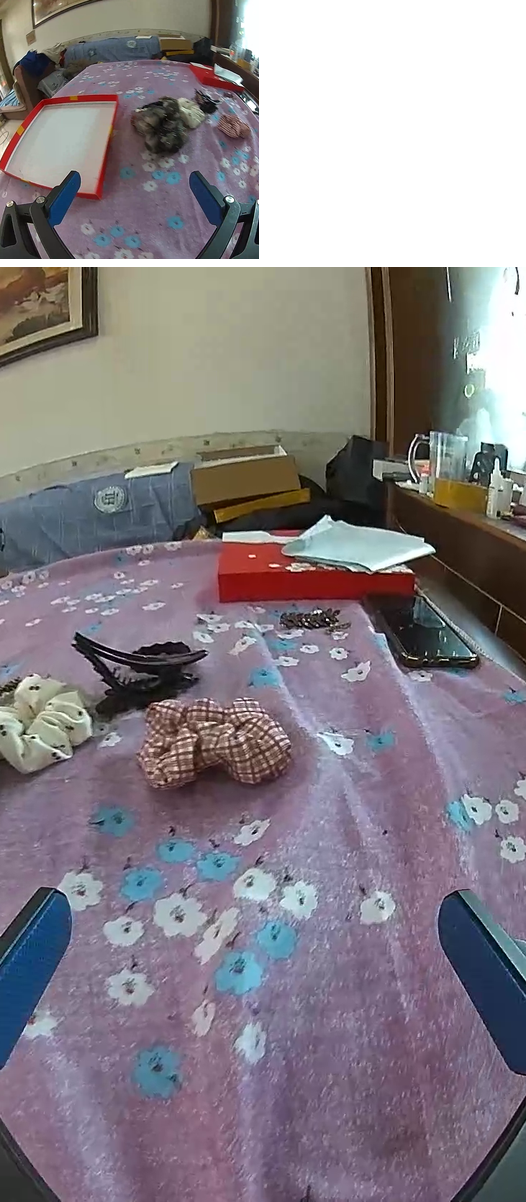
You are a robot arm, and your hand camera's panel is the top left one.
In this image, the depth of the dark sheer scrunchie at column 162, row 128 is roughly 207 mm.
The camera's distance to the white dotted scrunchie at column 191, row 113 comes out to 255 mm.
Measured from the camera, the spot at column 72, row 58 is 1594 mm away.
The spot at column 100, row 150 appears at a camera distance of 236 mm.
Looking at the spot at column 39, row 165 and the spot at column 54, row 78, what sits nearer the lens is the spot at column 39, row 165.
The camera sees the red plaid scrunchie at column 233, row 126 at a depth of 226 mm.
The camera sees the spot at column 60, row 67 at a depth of 1681 mm.
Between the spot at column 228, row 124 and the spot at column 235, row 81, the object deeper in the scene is the spot at column 235, row 81.
